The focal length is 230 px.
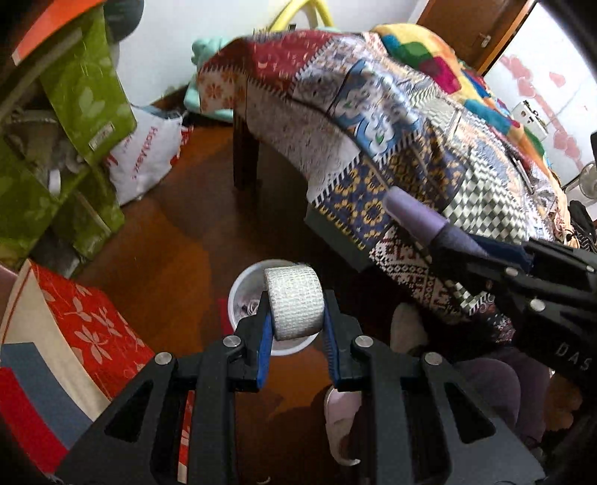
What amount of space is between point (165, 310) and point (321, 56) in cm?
67.1

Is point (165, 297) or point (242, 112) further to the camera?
point (165, 297)

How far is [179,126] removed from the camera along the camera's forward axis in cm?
61.6

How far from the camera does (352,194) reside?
315mm

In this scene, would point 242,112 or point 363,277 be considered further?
point 363,277

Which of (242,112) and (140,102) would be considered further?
(140,102)

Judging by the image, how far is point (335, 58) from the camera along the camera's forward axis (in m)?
0.26

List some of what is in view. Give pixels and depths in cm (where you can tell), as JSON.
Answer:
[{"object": "purple bottle", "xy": [414, 215], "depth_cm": 12.7}, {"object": "white shopping bag", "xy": [149, 157], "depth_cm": 56.2}, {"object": "patchwork quilt", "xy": [392, 131], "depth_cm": 27.9}, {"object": "white round bin", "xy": [244, 285]}, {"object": "red floral box", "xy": [90, 328]}]

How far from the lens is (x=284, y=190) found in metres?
0.75

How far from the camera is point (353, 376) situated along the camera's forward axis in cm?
6.5

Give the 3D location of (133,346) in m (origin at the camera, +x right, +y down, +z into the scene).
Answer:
(-0.386, 0.249, 0.388)

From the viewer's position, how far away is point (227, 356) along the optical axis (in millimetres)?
70

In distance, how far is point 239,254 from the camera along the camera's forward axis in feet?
2.08

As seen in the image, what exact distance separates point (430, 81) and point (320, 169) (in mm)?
405

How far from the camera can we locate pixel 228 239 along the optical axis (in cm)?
64.3

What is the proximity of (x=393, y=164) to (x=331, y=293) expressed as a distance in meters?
0.27

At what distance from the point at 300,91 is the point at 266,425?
0.76 m

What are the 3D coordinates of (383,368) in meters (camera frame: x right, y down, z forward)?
(0.028, 0.042, 0.063)
